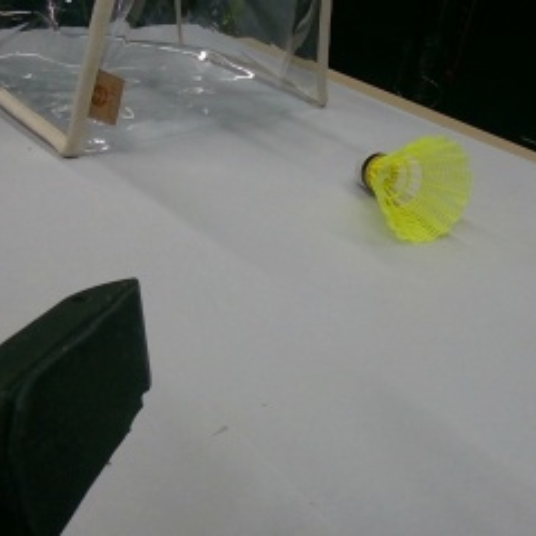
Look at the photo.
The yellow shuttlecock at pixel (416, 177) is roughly 5.8cm across.
